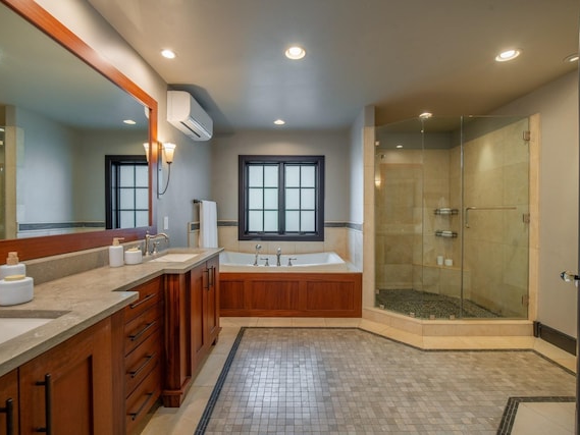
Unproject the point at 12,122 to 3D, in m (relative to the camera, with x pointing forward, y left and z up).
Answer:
(1.23, 1.26, 0.43)

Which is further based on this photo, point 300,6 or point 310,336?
point 310,336

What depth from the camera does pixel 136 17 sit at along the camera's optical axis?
1710 mm

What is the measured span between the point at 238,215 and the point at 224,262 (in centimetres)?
77

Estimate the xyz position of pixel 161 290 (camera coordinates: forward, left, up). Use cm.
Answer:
(165, 78, -44)

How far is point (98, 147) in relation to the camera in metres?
1.72

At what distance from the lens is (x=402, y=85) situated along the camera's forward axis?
8.69 feet

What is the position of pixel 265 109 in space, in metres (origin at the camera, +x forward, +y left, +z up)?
(3.29, 0.30, 1.30)

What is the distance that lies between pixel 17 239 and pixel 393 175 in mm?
3468

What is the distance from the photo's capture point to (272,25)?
1.79 metres

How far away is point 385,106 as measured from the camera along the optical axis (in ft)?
10.5

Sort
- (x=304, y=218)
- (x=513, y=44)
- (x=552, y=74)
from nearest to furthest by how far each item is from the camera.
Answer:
1. (x=513, y=44)
2. (x=552, y=74)
3. (x=304, y=218)

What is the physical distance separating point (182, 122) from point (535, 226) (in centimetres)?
366

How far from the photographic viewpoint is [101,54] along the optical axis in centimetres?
172

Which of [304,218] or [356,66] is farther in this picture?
[304,218]

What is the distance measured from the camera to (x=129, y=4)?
5.25ft

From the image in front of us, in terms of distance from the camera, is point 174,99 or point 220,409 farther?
point 174,99

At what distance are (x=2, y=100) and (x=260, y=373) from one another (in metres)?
2.19

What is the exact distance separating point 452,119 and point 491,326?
7.62ft

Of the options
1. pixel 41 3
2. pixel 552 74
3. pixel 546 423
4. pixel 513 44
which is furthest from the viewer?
pixel 552 74

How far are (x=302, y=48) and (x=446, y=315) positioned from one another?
9.74ft

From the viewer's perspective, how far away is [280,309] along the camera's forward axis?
10.4 ft

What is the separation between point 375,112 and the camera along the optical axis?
335cm
